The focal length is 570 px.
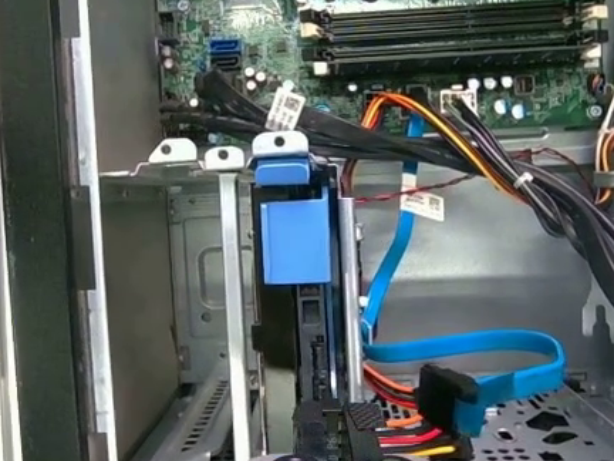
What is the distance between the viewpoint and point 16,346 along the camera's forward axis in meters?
0.168

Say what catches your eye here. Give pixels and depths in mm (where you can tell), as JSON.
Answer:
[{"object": "flat blue ribbon cable", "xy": [472, 343]}, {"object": "grey sheet-metal drive cage", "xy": [181, 319], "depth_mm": 340}]

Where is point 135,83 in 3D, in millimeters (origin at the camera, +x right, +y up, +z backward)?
(-82, 70, -266)

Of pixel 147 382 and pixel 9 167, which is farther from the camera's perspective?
pixel 147 382

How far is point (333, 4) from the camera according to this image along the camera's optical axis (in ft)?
1.023

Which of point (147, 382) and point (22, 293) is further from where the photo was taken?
point (147, 382)

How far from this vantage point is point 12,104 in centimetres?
16.3

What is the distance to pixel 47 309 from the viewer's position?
167 mm

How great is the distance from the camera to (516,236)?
33.5 centimetres

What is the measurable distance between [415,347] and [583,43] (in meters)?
0.190

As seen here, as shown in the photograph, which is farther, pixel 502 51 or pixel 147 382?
pixel 502 51

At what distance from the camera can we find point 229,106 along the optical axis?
0.264 m

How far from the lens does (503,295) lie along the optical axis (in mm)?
337

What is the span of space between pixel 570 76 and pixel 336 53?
131 mm

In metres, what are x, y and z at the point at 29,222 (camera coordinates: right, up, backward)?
(-0.082, 0.002, -0.165)

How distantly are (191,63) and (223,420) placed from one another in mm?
192

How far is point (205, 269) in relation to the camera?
1.112 feet

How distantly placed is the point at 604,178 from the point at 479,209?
2.74 inches
